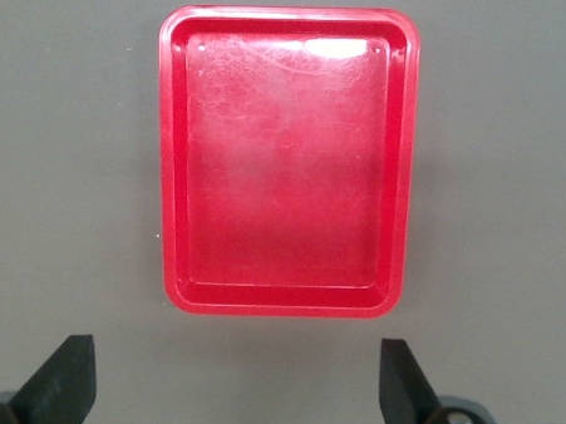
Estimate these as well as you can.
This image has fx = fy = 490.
Along the approach axis only, how far from the fingertips to the plain red tray at (289, 102)?
Answer: ~0.376 meters
Gripper vs the plain red tray at (289, 102) in the camera picture: move up or move down to point straight at it?
Answer: up
Which side of the fingers is the plain red tray at (289, 102) on, and how far over?
Answer: right: 0.031 meters
